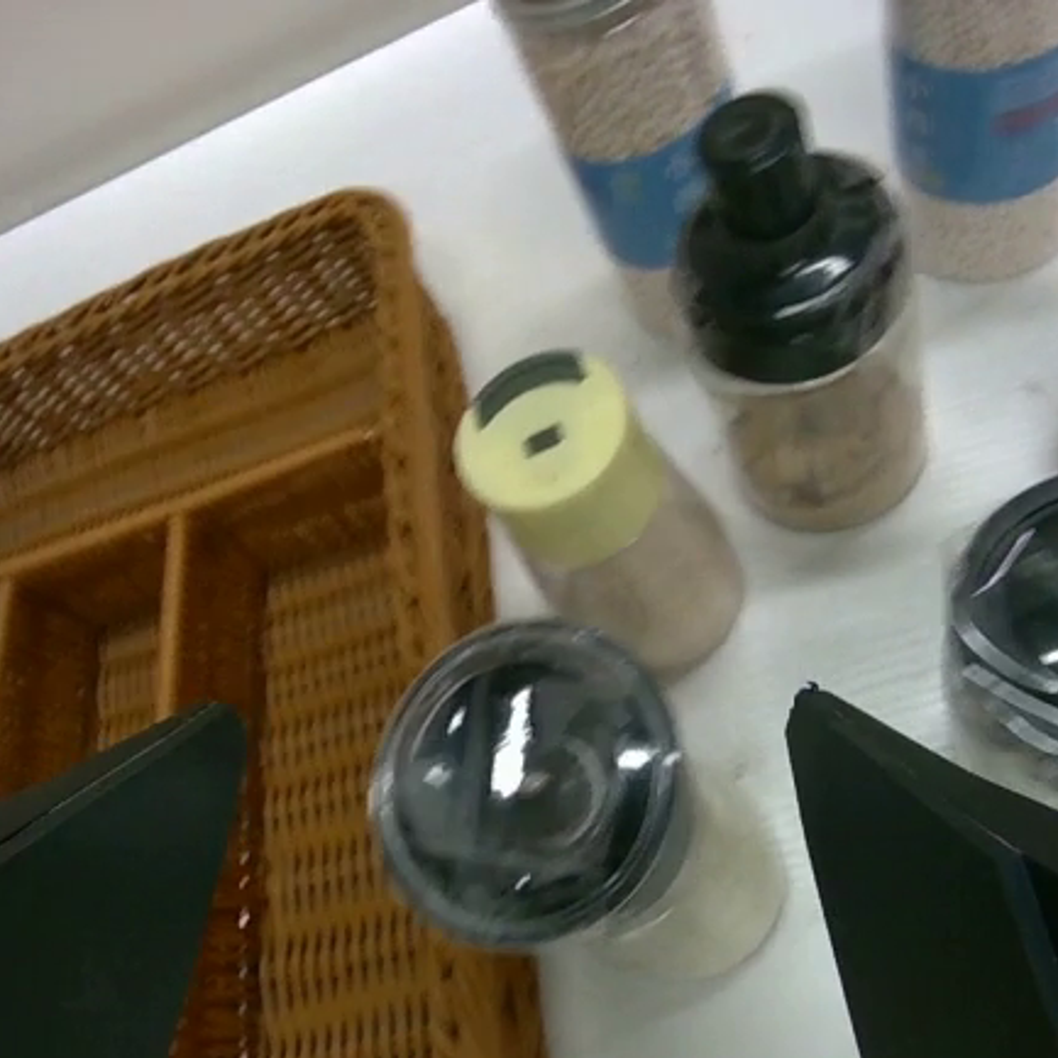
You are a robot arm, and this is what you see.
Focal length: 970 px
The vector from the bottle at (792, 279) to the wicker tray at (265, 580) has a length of 244mm.
